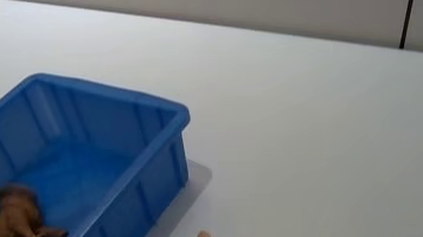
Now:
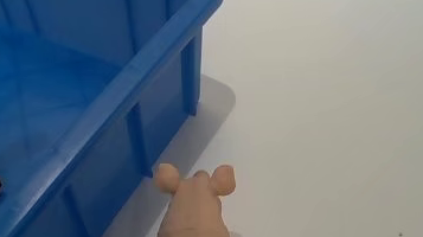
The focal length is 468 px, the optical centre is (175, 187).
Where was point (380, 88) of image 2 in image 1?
[307, 161]
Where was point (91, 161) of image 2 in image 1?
[115, 214]
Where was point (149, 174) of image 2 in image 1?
[155, 224]
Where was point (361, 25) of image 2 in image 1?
[300, 120]
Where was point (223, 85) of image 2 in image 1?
[204, 167]
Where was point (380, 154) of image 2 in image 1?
[301, 204]
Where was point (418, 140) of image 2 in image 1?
[327, 193]
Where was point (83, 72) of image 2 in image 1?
[117, 165]
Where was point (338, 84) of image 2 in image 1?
[279, 161]
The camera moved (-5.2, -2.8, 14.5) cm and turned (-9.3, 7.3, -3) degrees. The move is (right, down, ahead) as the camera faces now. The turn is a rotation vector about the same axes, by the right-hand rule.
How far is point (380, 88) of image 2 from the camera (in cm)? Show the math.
In image 1: (307, 161)
Lens distortion: small
Without the rotation = (307, 161) rotated by (9.3, -7.3, 3) degrees = (250, 91)
Disparity in x = 250 - 380 = -130 px
Pixels from centre = 250 - 175 = 75 px
Depth = (focal length * move right - pixels from centre * move ahead) / disparity = (468 * (-5.2) - 75 * 14.5) / (-130) = (-2433.6 - 1087.5) / (-130) = -3521.1 / (-130) = 27.1 cm
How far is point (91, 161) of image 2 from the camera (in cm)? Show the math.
In image 1: (115, 214)
Lens distortion: small
Without the rotation = (115, 214) rotated by (9.3, -7.3, 3) degrees = (53, 133)
Disparity in x = 53 - 91 = -38 px
Pixels from centre = 53 - 175 = -122 px
Depth = (focal length * move right - pixels from centre * move ahead) / disparity = (468 * (-5.2) - (-122) * 14.5) / (-38) = (-2433.6 - (-1769)) / (-38) = -664.6 / (-38) = 17.5 cm
